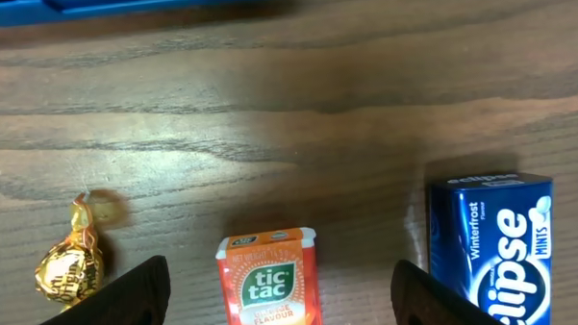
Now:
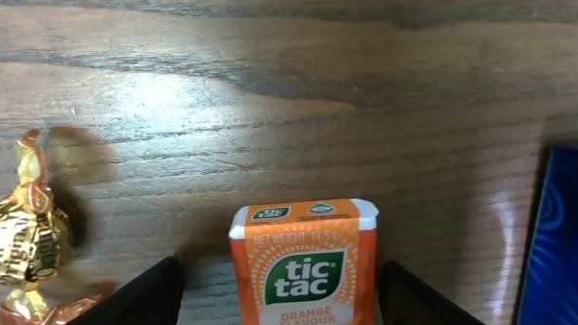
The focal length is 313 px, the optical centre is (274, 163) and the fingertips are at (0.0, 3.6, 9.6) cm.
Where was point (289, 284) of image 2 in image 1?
[258, 289]
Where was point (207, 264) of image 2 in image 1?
[203, 282]
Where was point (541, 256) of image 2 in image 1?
[436, 259]
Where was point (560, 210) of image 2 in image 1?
[437, 227]
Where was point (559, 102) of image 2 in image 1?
[431, 154]
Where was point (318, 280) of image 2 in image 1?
[278, 285]
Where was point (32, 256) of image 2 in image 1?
[81, 280]
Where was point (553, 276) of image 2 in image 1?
[444, 274]
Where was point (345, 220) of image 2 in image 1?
[292, 241]
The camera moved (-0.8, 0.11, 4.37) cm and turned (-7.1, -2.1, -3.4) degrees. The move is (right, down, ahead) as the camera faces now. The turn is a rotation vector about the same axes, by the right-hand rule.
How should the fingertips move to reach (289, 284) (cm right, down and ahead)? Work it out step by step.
Match in image 1: (258, 289)
Lens distortion: small
With the camera's turn undone = (258, 289) rotated by (7.1, 2.1, 3.4) degrees = (264, 245)
Parallax in y = 245 - 284 = -39 px
Pixels from centre = 245 - 163 = 82 px
Depth = (focal length * move down - pixels from centre * move ahead) / parallax = (313 * 0.11 - 82 * 4.37) / (-39) = (34.43 - 358.34) / (-39) = -323.91 / (-39) = 8.3 cm
Right of the camera = (x - centre x) * depth / focal length = (289 - 274) * 8.3 / 313 = 0.4 cm
Down from the camera = (y - centre y) * depth / focal length = (284 - 163) * 8.3 / 313 = 3.2 cm
From the fingertips = (right, down, depth) - fingertips = (0.4, 3.2, 8.3) - (0.0, 3.6, 9.6) = (0.4, -0.4, -1.3) cm
Between the fingers? yes
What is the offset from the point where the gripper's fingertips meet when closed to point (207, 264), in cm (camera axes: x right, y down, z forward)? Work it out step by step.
Match in image 1: (203, 282)
Lens distortion: small
With the camera's turn undone = (203, 282) rotated by (7.1, 2.1, 3.4) degrees = (212, 235)
Parallax in y = 235 - 264 = -29 px
Pixels from centre = 235 - 163 = 72 px
Depth = (focal length * move down - pixels from centre * move ahead) / parallax = (313 * 0.11 - 72 * 4.37) / (-29) = (34.43 - 314.64) / (-29) = -280.21 / (-29) = 9.7 cm
Right of the camera = (x - centre x) * depth / focal length = (207 - 274) * 9.7 / 313 = -2.1 cm
Down from the camera = (y - centre y) * depth / focal length = (264 - 163) * 9.7 / 313 = 3.1 cm
From the fingertips = (right, down, depth) - fingertips = (-2.1, 3.1, 9.7) - (0.0, 3.6, 9.6) = (-2.1, -0.5, 0.1) cm
Between the fingers? maybe
